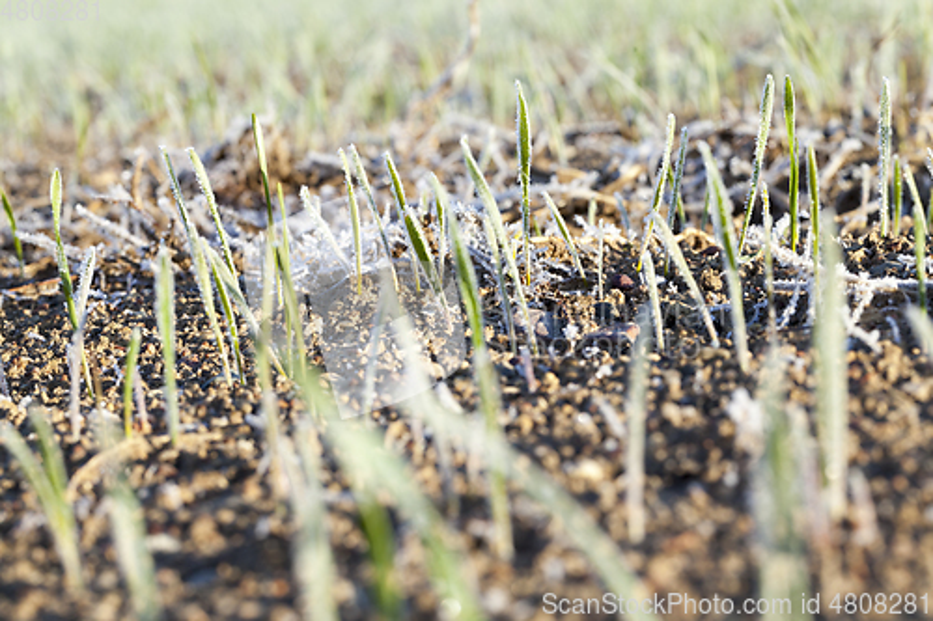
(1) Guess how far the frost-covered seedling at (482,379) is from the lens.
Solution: 22.2 cm
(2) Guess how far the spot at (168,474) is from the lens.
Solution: 25.7 cm
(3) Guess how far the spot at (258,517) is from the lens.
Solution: 23.1 cm
